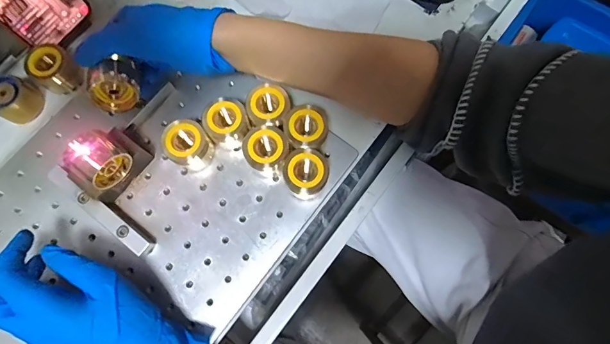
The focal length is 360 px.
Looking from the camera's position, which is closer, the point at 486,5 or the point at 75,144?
the point at 75,144

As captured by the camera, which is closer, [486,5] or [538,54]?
[538,54]

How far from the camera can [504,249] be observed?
19.12 inches

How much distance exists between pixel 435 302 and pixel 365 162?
247 mm

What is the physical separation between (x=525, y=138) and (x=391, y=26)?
0.634 feet

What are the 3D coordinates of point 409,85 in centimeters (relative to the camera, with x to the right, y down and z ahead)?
(9.3, -7.7, 32.5)

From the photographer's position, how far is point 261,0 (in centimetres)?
40.3

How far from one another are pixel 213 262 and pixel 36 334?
0.448ft

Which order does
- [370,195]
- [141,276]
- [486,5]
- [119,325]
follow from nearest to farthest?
1. [119,325]
2. [141,276]
3. [370,195]
4. [486,5]

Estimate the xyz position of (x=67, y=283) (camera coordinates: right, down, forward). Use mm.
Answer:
(-182, 86, 279)

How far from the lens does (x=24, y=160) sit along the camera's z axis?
1.182ft

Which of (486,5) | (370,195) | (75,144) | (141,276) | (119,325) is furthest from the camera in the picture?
(486,5)

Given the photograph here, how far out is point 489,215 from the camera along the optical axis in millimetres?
502

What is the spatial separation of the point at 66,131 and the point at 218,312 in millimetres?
235

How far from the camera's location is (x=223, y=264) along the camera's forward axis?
13.25 inches

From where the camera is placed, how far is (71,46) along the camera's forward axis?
0.396 metres

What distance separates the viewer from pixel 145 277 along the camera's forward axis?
1.096ft

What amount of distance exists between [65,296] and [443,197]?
428mm

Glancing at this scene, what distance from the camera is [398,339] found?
0.985 meters

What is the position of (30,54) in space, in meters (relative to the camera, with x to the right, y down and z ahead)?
(-0.269, -0.115, 0.357)

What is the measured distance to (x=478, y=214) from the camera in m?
0.499

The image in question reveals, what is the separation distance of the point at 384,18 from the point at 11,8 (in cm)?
36.6

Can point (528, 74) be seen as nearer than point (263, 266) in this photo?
Yes
